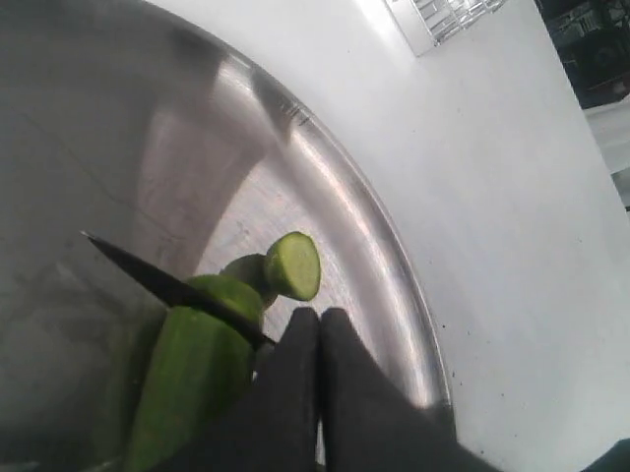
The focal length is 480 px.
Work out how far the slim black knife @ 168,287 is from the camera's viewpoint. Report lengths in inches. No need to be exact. 5
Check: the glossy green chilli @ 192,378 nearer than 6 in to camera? yes
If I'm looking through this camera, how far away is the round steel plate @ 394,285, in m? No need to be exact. 0.21
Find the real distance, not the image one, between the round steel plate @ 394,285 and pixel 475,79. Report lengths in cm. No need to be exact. 24
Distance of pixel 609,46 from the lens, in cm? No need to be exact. 320
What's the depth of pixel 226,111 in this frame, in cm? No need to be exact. 18
